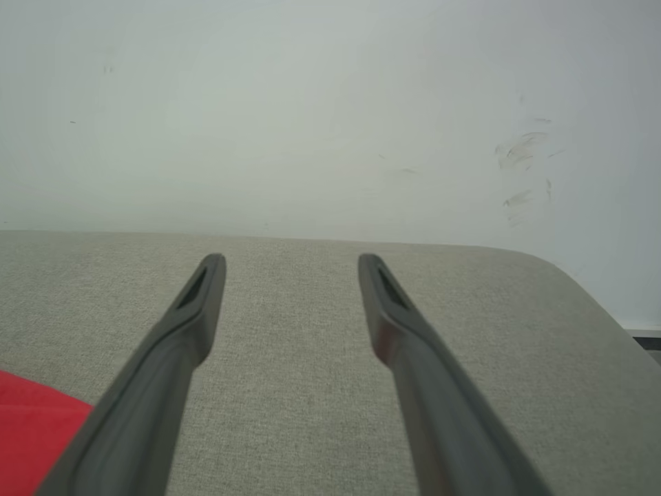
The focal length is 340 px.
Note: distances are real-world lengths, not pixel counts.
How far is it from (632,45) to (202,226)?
2.644 ft

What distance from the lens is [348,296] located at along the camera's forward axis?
0.40 m

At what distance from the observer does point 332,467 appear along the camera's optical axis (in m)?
0.24

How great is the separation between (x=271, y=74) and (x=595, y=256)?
72.7cm

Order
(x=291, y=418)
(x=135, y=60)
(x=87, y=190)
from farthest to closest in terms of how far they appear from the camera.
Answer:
(x=87, y=190)
(x=135, y=60)
(x=291, y=418)

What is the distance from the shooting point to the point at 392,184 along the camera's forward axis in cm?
65.8

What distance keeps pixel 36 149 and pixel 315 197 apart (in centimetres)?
59.5

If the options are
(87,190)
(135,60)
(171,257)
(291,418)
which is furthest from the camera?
(87,190)

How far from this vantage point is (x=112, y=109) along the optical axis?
58.5 cm

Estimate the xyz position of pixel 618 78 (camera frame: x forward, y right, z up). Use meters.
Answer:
(0.568, 0.460, 0.272)

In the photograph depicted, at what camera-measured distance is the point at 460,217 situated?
692mm

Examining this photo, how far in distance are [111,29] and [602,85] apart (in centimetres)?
82.1

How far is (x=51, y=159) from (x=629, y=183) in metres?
1.13

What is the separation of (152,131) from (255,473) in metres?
0.61

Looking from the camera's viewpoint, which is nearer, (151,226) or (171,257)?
(171,257)

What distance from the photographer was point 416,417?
0.07m

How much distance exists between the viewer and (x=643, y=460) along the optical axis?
0.867ft

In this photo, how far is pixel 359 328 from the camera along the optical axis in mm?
356

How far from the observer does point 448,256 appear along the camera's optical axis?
0.51m

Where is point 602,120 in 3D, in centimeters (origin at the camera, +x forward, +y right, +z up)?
(60.0, 45.5, 21.5)

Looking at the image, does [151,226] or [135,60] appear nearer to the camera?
[135,60]

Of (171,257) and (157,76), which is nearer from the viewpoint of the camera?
(171,257)

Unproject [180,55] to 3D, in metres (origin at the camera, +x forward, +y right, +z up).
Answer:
(0.544, -0.257, 0.333)
